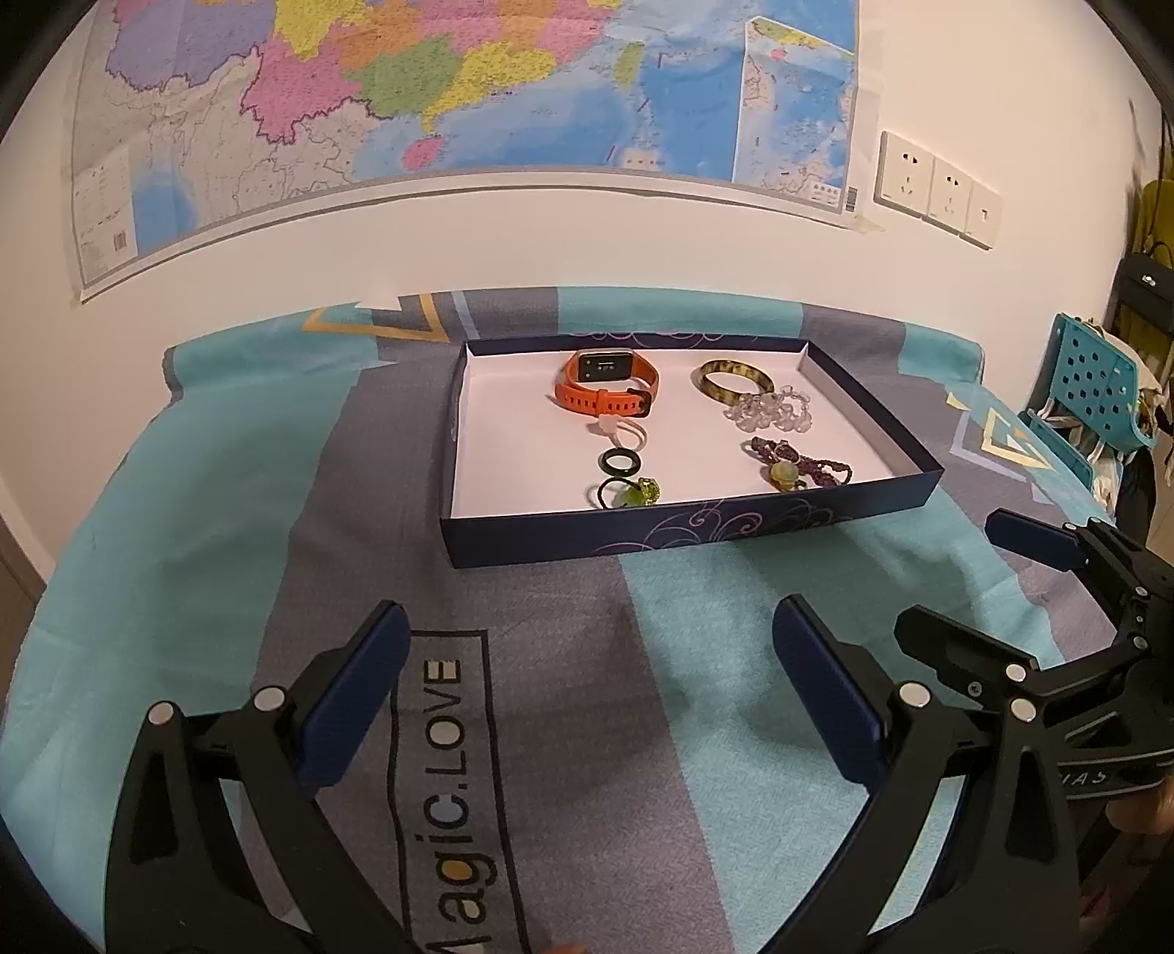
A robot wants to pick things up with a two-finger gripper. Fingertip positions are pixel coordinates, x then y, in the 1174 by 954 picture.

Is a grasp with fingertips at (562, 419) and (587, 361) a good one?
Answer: No

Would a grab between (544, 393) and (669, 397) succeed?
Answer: Yes

